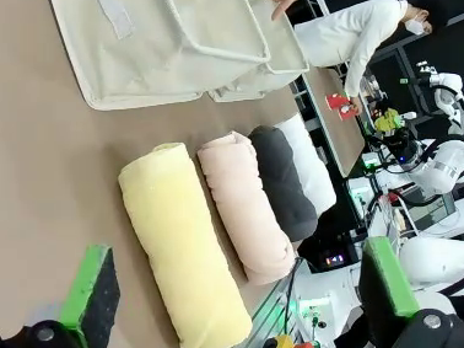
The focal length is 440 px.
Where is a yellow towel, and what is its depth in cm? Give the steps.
Position in the image: (185, 249)
Opposite edges: (150, 263), (218, 238)
Size in pixels = √((218 - 150)² + (263 - 238)²) = 72 px
Real size ≈ 7.4 cm
Depth = focal length · real size / size in pixels = 440 · 7.4 / 72 = 45.2 cm
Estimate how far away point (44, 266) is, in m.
0.326
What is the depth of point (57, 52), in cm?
44.1
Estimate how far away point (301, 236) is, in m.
0.755
